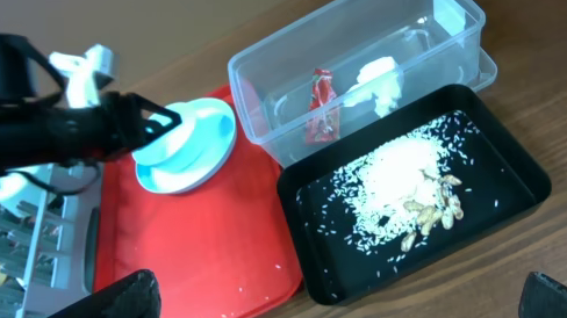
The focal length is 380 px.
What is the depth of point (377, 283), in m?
0.400
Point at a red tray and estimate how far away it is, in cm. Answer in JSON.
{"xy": [207, 237], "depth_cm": 50.8}
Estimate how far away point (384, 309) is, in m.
0.386
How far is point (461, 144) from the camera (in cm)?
45.9
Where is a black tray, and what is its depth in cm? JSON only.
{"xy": [503, 175], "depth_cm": 42.1}
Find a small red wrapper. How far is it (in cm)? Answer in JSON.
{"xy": [323, 127], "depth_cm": 46.0}
